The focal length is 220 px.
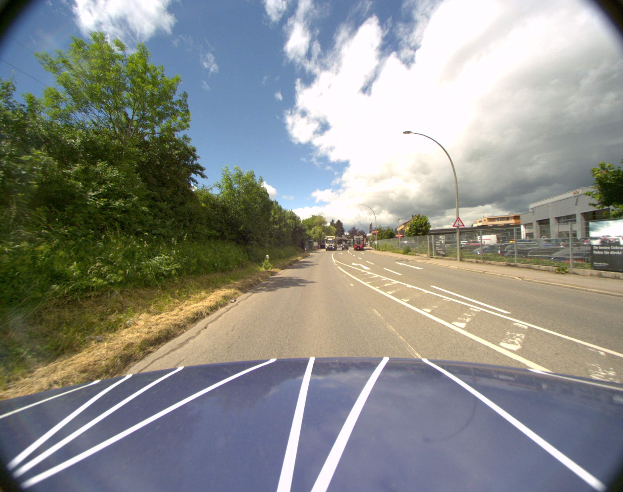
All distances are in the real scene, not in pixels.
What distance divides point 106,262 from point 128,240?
181 cm

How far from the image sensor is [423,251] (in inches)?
913

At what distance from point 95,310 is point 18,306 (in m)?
1.09

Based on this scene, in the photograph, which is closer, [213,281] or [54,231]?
[54,231]

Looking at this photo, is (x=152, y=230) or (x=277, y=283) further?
(x=277, y=283)

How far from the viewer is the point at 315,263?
64.7ft

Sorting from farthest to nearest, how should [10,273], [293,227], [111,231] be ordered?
[293,227] > [111,231] > [10,273]

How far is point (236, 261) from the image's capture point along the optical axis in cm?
1194

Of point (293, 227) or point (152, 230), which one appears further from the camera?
point (293, 227)

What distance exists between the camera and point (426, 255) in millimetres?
21818

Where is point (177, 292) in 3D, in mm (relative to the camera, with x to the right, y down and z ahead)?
(-4061, 1330, 6589)

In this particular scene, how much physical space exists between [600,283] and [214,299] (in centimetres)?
1292

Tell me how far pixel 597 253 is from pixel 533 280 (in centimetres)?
217

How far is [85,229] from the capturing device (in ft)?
19.1

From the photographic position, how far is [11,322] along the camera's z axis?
3201mm

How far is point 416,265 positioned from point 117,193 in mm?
16735

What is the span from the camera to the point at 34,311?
139 inches

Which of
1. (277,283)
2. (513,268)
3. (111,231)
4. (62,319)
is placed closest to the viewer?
(62,319)

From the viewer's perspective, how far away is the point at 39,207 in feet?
16.6

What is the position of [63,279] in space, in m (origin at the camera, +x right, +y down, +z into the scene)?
(-4.55, 0.56, 4.00)

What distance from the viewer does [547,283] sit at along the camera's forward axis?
26.1 ft

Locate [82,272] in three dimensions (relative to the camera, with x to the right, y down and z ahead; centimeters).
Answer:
(-487, 51, 463)

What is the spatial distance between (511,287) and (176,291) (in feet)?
37.5
